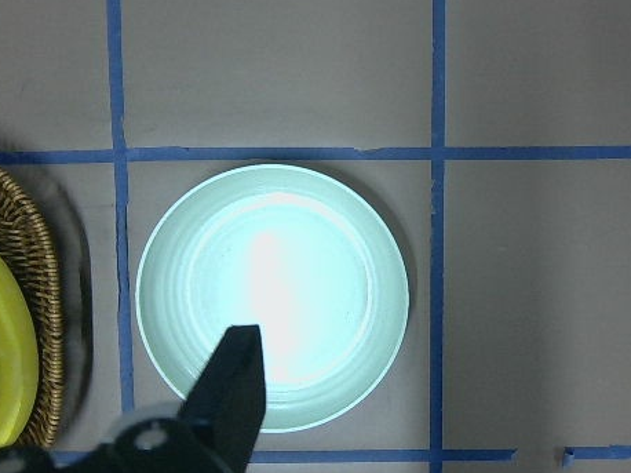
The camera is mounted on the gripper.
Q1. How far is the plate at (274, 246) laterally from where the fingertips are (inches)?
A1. left by 4.7

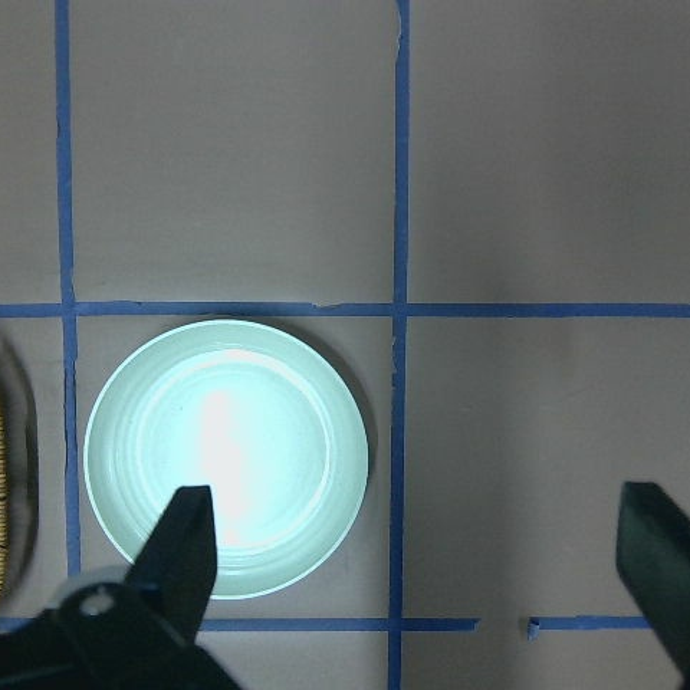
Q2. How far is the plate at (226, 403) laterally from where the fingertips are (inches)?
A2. left by 4.7

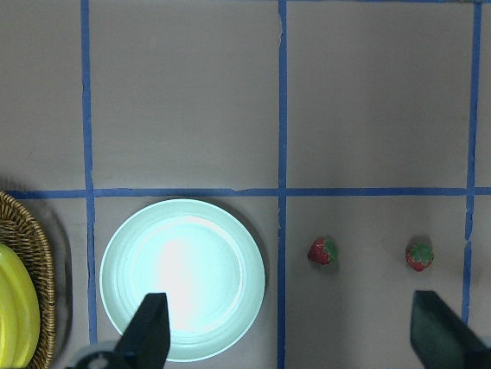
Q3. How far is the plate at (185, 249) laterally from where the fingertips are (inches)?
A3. left by 4.4

